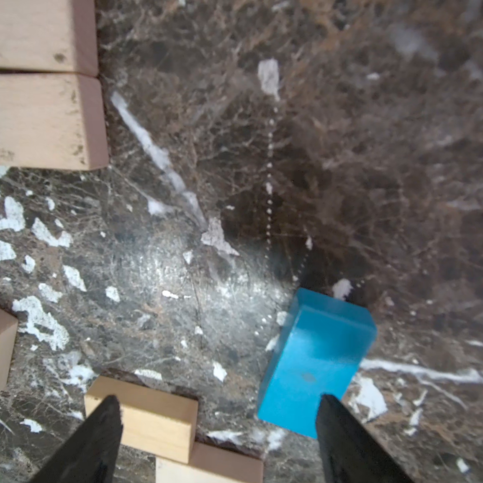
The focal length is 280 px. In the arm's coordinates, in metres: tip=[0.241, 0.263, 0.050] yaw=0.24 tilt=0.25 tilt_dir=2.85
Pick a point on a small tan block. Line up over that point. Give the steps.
Small tan block: at (158, 415)
Where the gripper would land: (238, 335)
Error right in the image ≈ -0.039 m
Error up in the image ≈ -0.041 m
Image right, in the arm's axes = (cos(yaw), sin(yaw)) = (cos(0.24), sin(0.24)) = (0.971, 0.238)
Image up, in the arm's axes = (-sin(yaw), cos(yaw)) = (-0.238, 0.971)
Move = error right × image right + error up × image up = -0.039 × (0.971, 0.238) + (-0.041) × (-0.238, 0.971) = (-0.028, -0.049) m
New position = tip + move = (0.241, 0.263) + (-0.028, -0.049) = (0.213, 0.214) m
Length of the move = √((-0.028)² + (-0.049)²) = 0.056 m
Lined up before moving (within 0.02 m)? 0.056 ≥ 0.02, so no
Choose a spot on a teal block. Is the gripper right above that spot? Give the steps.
Teal block: at (327, 335)
Where the gripper would land: (238, 335)
Error right in the image ≈ 0.036 m
Error up in the image ≈ 0.016 m
Image right, in the arm's axes = (cos(yaw), sin(yaw)) = (cos(0.24), sin(0.24)) = (0.971, 0.238)
Image up, in the arm's axes = (-sin(yaw), cos(yaw)) = (-0.238, 0.971)
Move = error right × image right + error up × image up = 0.036 × (0.971, 0.238) + 0.016 × (-0.238, 0.971) = (0.031, 0.024) m
New position = tip + move = (0.241, 0.263) + (0.031, 0.024) = (0.272, 0.287) m
Length of the move = √(0.031² + 0.024²) = 0.039 m
Lined up (within 0.02 m)? 0.039 ≥ 0.02, so no
